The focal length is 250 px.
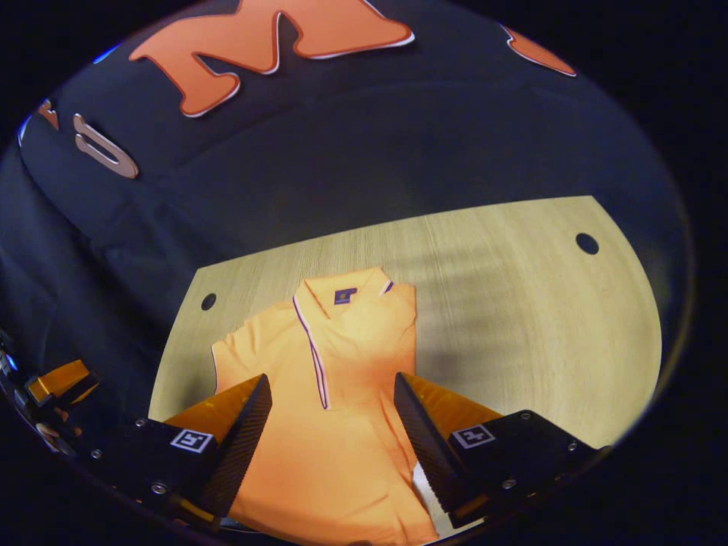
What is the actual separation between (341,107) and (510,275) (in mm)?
362

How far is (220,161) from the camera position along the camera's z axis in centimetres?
33.1

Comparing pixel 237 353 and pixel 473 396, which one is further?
pixel 237 353

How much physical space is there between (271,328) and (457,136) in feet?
1.546

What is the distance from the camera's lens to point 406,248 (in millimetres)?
425

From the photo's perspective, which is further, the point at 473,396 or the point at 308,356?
the point at 308,356

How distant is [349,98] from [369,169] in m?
0.140

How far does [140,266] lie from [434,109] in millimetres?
911

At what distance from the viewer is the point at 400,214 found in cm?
46.2

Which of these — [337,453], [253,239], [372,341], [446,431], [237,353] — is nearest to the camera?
[446,431]

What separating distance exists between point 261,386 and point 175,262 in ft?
2.291

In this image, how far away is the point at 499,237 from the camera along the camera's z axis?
37.4cm

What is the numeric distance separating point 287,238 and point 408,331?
0.357 meters

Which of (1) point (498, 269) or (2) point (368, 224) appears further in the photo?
(2) point (368, 224)

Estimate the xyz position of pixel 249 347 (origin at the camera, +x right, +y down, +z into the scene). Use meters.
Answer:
(-0.198, 0.151, 0.378)

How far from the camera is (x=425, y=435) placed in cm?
8.2

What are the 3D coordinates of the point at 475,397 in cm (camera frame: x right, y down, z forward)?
(14.0, 16.3, 23.3)

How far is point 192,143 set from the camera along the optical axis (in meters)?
0.284

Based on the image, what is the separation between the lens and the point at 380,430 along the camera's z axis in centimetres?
23.4

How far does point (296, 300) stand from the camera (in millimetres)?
408

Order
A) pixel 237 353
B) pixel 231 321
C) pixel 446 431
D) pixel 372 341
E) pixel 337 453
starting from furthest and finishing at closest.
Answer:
1. pixel 231 321
2. pixel 237 353
3. pixel 372 341
4. pixel 337 453
5. pixel 446 431

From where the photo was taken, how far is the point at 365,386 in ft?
0.921

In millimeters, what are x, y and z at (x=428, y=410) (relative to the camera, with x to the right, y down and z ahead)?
(34, 74, 98)
